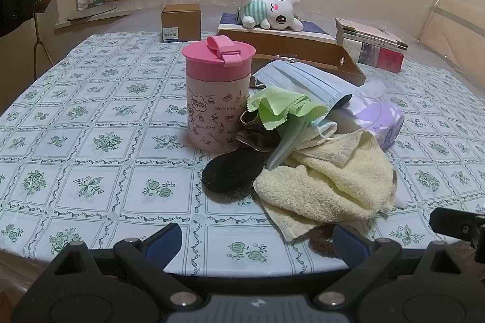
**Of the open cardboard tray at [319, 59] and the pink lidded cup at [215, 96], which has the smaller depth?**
The pink lidded cup.

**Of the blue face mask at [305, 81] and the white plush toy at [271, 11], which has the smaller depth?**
The blue face mask.

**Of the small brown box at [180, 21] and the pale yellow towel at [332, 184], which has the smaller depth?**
The pale yellow towel.

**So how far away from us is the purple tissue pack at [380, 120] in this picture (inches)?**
Approximately 12.9 inches.

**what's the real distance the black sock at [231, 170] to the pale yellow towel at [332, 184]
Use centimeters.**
Approximately 11.7 centimeters.

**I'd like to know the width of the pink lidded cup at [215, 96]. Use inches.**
Approximately 3.0 inches.

